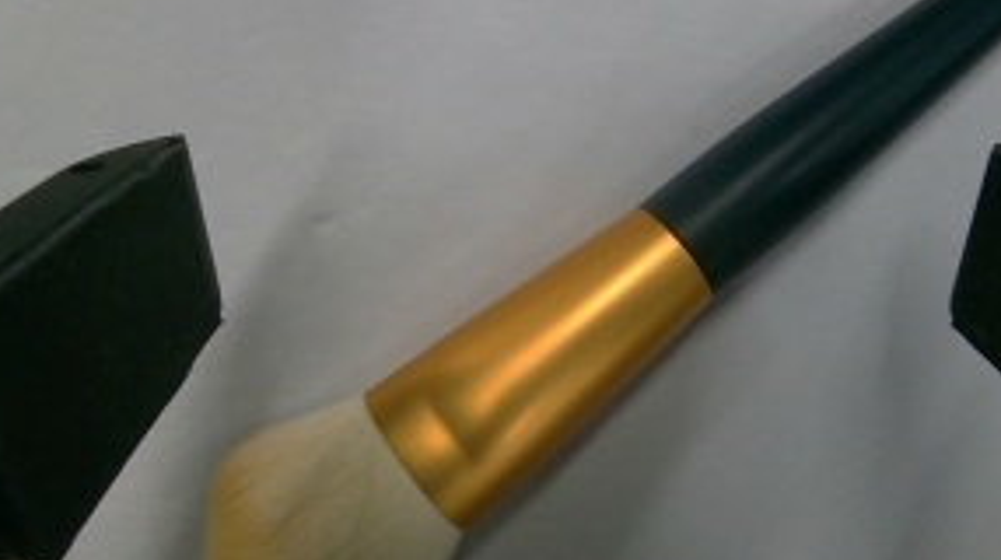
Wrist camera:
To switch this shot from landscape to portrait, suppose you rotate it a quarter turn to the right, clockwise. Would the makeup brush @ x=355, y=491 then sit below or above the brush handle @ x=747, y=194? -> above
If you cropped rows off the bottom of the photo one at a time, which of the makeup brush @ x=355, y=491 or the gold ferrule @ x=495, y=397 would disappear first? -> the makeup brush
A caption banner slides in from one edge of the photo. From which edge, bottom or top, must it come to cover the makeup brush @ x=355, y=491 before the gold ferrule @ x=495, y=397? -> bottom
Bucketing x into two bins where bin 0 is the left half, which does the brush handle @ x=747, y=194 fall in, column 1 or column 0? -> column 1
